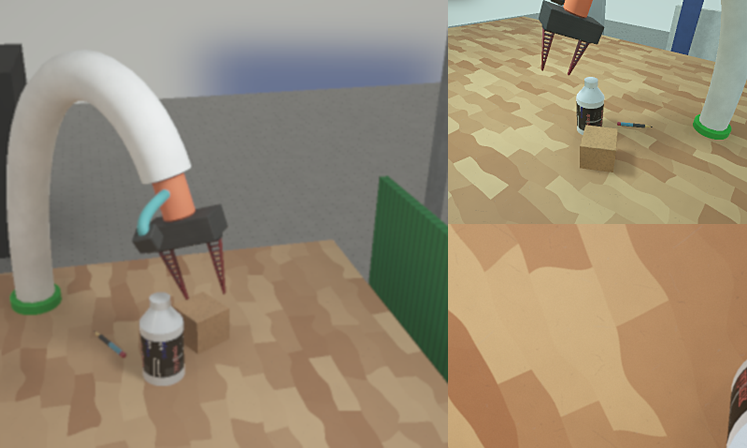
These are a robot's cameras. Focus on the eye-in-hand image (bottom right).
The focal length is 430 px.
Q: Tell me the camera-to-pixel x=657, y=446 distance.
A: 299mm.
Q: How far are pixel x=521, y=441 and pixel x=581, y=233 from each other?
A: 165mm.
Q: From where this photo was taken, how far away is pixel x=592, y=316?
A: 291mm.
